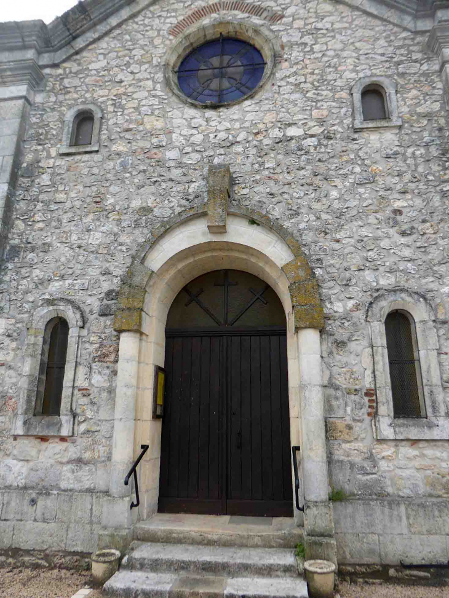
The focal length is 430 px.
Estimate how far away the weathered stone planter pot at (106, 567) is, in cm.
410.9
